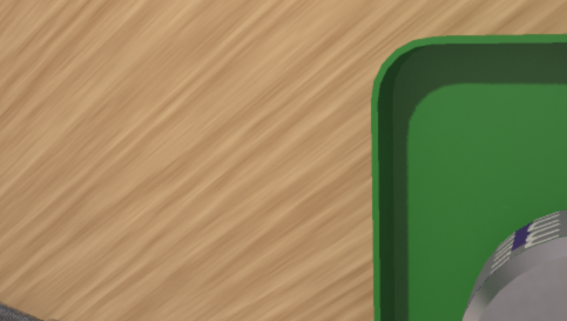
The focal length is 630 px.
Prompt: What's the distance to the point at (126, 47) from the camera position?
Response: about 25.2 cm

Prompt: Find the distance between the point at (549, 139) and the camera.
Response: about 18.9 cm

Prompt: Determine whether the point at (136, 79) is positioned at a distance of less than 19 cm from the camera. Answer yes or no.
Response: no

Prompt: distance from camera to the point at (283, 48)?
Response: about 22.4 cm

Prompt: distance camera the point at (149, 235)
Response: about 26.5 cm

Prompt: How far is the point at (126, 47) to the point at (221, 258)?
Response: about 9.0 cm

